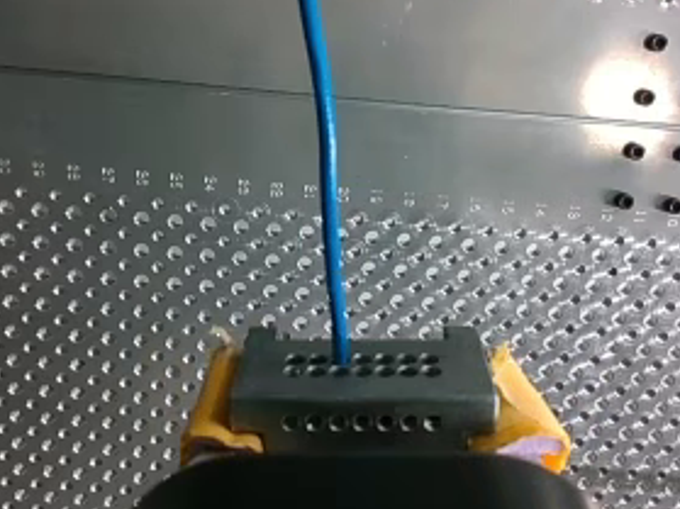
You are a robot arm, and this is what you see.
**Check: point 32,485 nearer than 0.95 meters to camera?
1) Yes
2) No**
1

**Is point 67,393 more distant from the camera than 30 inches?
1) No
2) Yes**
1

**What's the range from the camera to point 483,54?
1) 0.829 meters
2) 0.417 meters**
2

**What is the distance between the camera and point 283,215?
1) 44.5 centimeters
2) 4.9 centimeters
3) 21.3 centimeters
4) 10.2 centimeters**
1

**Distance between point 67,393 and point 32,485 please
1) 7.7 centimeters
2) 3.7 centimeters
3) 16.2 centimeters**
1

